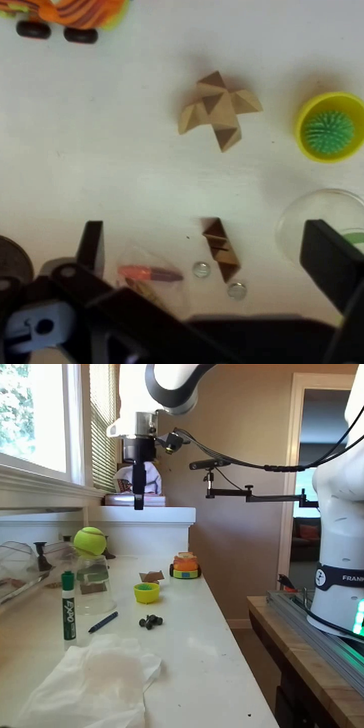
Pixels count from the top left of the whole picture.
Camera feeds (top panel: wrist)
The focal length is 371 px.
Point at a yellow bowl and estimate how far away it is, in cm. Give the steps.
Pixel: (359, 123)
Edge pixels: (333, 92), (333, 162)
Size in the image = 162 − 92 = 70 px
True size ≈ 6.0 cm
Distance from the camera = focal length × true size ÷ size in the image = 371 × 6.0 ÷ 70 = 31.8 cm
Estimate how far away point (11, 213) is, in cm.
41.9
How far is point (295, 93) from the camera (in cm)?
33.6
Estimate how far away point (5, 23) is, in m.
0.350
